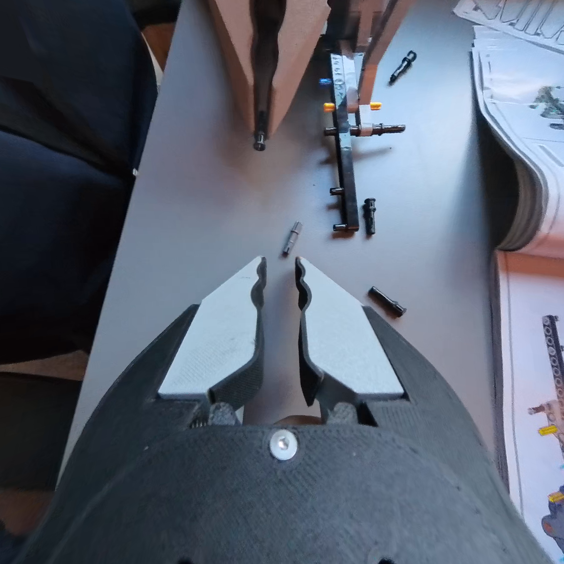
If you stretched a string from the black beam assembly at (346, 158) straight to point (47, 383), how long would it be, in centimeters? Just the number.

32.8

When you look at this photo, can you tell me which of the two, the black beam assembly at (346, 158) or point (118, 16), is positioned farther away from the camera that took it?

point (118, 16)

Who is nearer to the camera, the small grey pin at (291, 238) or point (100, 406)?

point (100, 406)

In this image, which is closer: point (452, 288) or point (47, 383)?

point (452, 288)

